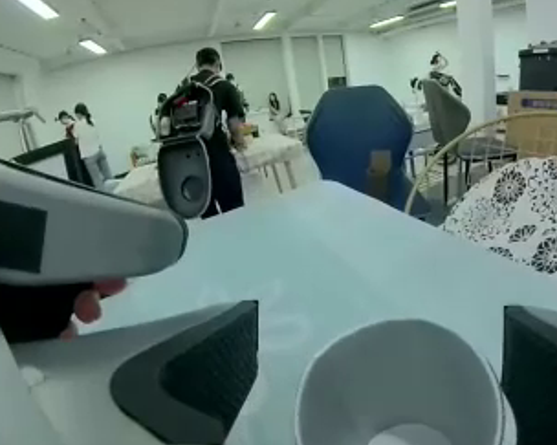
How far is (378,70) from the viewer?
4412 mm

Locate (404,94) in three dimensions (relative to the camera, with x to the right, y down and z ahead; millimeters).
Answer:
(2271, -2441, 4508)

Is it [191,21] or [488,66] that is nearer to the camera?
[488,66]

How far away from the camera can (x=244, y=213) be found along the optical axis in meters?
0.502

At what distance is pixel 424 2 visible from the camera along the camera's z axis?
11.357 feet

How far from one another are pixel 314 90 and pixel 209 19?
2413 millimetres

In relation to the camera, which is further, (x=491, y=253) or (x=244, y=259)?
(x=244, y=259)

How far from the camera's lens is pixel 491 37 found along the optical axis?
144.0cm

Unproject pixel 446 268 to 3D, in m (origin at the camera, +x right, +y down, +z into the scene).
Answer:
(0.157, 0.050, 0.236)

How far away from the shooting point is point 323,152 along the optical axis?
105.4cm

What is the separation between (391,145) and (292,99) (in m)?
4.535

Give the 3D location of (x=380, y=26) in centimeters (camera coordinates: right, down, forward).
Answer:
(165.8, -363.4, 411.0)

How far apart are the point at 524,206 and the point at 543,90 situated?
1780 millimetres

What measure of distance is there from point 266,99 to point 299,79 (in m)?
0.806

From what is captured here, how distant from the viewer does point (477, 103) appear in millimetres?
1683

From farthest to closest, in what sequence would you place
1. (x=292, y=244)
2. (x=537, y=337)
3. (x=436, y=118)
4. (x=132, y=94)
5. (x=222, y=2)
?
(x=132, y=94) → (x=222, y=2) → (x=436, y=118) → (x=292, y=244) → (x=537, y=337)

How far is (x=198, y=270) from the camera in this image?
1.225 ft

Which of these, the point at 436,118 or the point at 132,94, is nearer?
the point at 436,118

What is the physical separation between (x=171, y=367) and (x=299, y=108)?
5.475 m

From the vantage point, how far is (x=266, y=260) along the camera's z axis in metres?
0.351

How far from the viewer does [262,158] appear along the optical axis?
6.729 feet

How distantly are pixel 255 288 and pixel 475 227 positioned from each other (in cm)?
50.1

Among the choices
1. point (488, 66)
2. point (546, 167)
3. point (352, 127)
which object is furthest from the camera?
point (488, 66)
